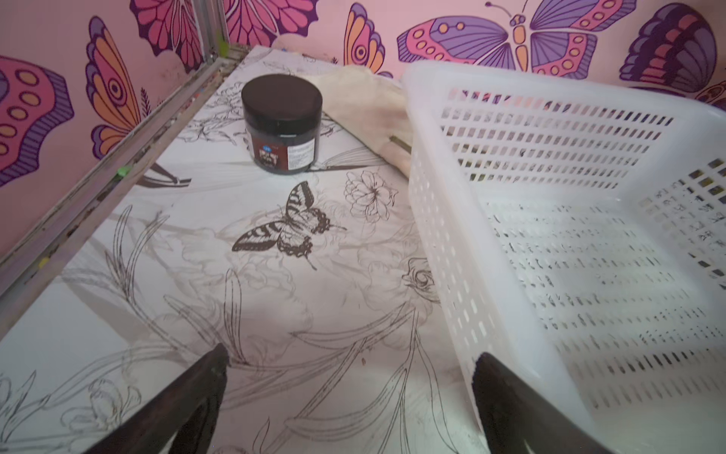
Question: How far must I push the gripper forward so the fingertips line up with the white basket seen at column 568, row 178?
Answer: 19.6 centimeters

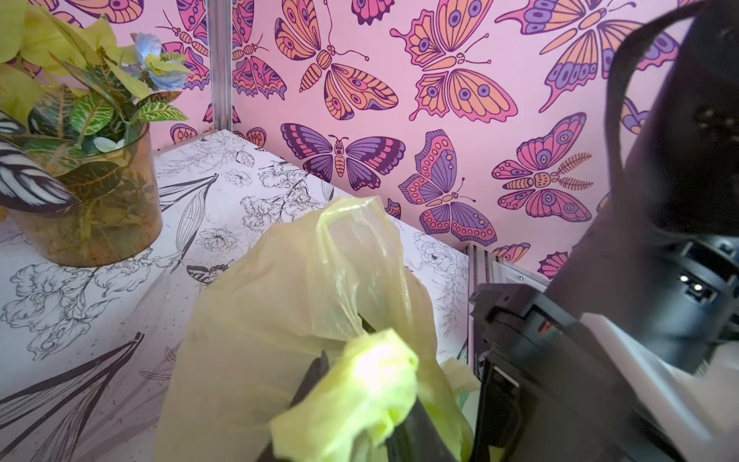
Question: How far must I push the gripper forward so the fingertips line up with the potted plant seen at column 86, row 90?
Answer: 23.1 centimeters

